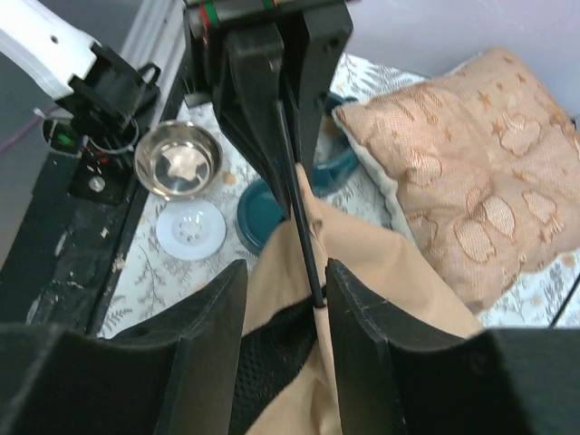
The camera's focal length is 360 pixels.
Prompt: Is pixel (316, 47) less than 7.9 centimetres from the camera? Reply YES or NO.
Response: NO.

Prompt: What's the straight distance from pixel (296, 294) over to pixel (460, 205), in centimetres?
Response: Approx. 33.7 centimetres.

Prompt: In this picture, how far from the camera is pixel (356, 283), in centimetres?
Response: Approx. 11.5 centimetres.

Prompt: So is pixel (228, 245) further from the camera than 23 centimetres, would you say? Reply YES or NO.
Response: YES.

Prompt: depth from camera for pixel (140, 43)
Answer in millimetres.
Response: Approx. 563 millimetres.

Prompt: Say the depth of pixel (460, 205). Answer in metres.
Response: Approx. 0.463 metres.

